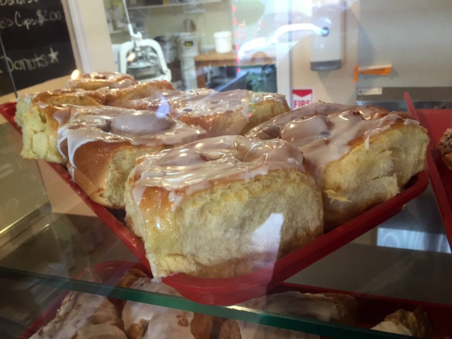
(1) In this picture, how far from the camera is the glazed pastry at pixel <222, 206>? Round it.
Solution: around 28 cm
